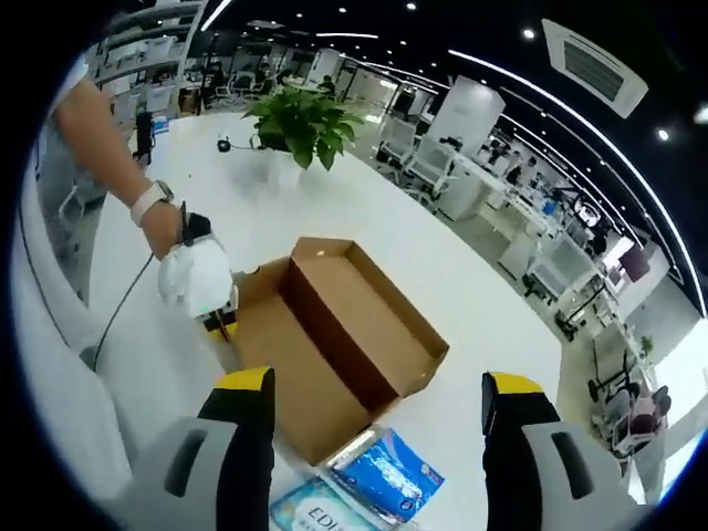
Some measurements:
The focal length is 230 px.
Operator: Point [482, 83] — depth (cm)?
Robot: 335.2cm
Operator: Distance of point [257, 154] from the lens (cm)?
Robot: 80.9cm
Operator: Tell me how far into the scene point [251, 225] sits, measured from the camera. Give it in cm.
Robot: 52.8cm
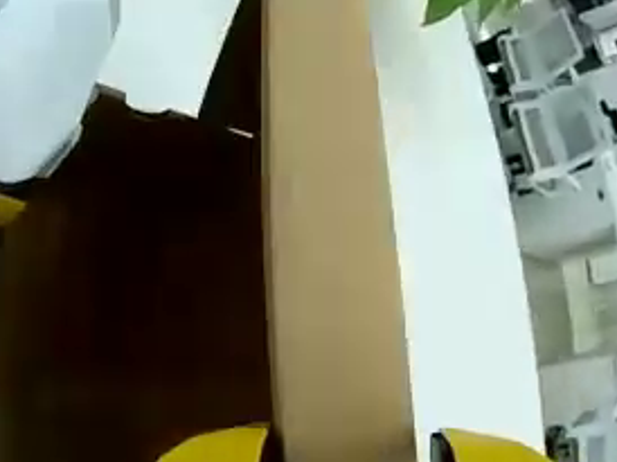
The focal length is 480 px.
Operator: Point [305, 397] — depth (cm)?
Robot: 10.3cm
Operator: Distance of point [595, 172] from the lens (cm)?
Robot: 250.5cm
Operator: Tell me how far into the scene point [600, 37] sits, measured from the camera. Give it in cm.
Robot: 437.5cm
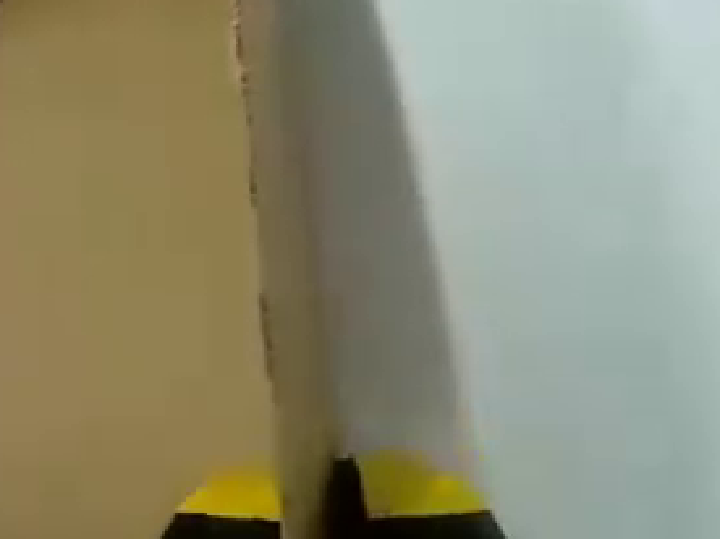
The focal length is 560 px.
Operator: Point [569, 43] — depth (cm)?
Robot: 16.0cm
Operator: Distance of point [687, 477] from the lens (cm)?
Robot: 12.6cm
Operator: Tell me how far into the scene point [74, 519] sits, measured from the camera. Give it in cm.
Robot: 13.3cm
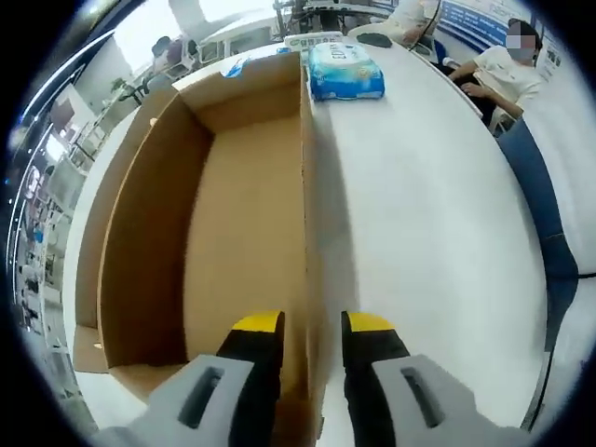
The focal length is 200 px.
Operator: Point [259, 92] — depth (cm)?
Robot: 18.1cm
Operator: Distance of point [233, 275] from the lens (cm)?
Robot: 15.7cm
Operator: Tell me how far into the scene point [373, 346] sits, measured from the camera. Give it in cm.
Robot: 6.9cm
